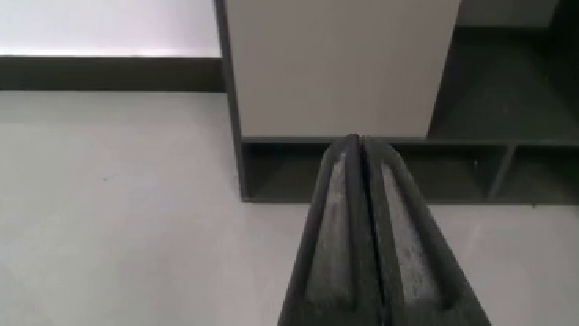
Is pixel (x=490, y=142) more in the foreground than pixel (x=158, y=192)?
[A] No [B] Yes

B

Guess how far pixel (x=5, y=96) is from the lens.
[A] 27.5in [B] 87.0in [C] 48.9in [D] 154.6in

A

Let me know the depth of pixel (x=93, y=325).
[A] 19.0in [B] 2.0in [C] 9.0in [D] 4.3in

A

